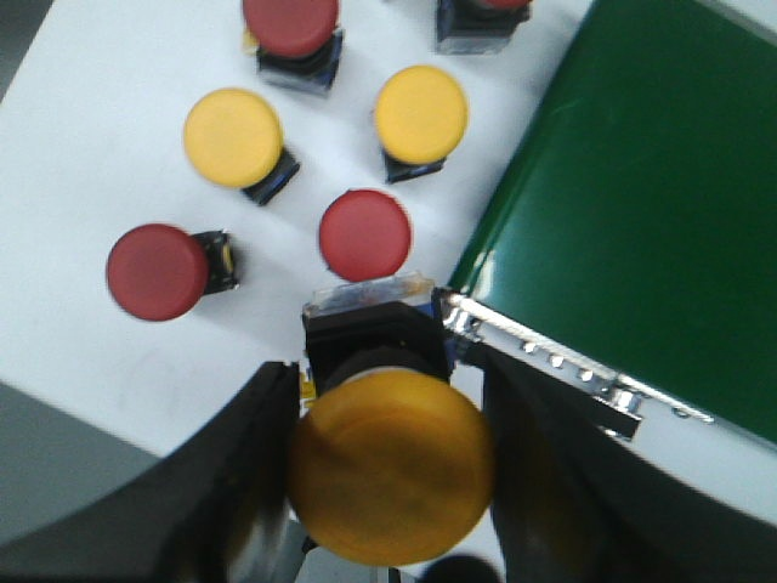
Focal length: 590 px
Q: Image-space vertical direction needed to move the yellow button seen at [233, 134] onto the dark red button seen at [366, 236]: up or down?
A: Down
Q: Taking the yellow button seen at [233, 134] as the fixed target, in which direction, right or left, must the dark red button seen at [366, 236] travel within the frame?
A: Left
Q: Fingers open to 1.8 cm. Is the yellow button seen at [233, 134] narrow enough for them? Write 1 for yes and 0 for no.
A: 0
